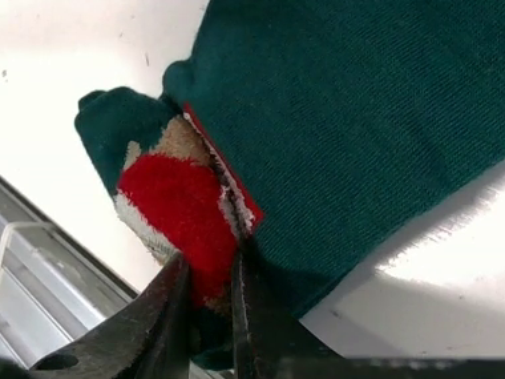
[INFO] fingertip-to-fabric at (396,32) lateral offset: Right 4 cm
